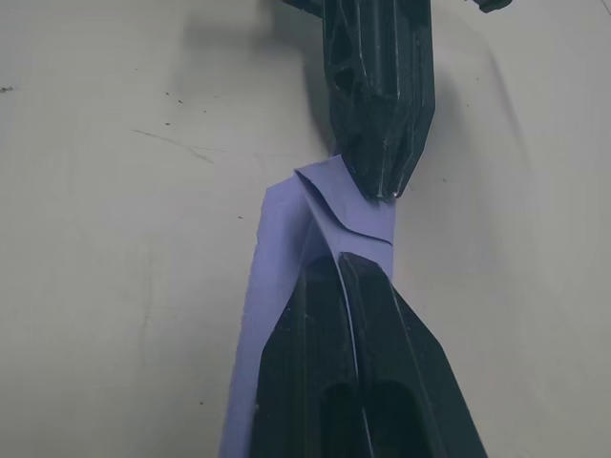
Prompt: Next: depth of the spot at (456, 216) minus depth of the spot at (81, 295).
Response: roughly 4.2 cm

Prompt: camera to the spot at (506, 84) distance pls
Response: roughly 17.9 cm

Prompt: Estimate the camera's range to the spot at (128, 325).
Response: roughly 9.5 cm

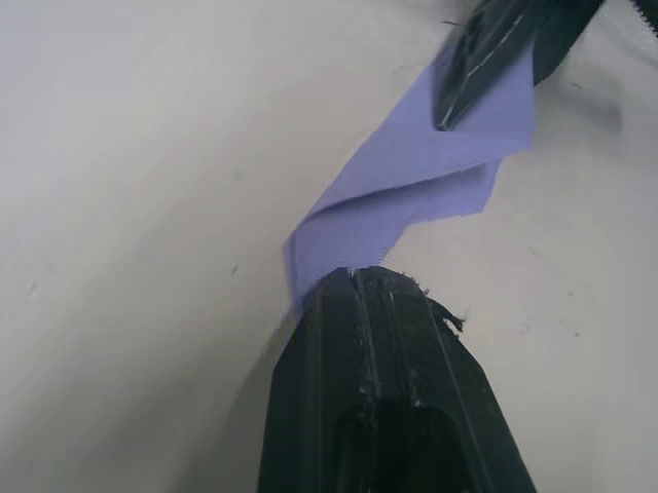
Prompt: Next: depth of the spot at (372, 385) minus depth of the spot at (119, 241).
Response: roughly -3.5 cm

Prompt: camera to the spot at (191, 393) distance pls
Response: roughly 8.1 cm

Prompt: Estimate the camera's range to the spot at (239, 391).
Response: roughly 8.2 cm

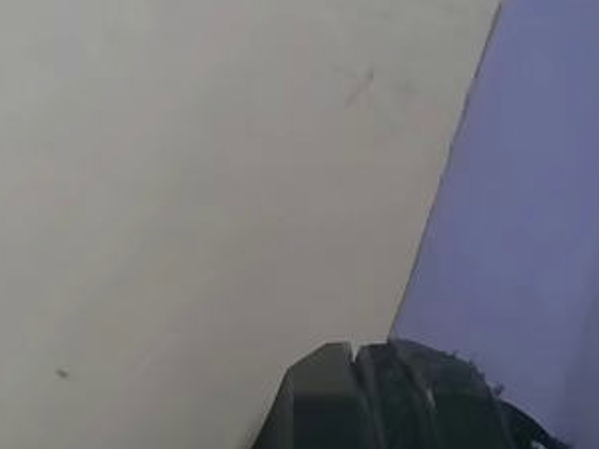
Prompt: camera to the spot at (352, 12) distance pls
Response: roughly 15.0 cm

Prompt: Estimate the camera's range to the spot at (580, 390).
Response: roughly 9.4 cm

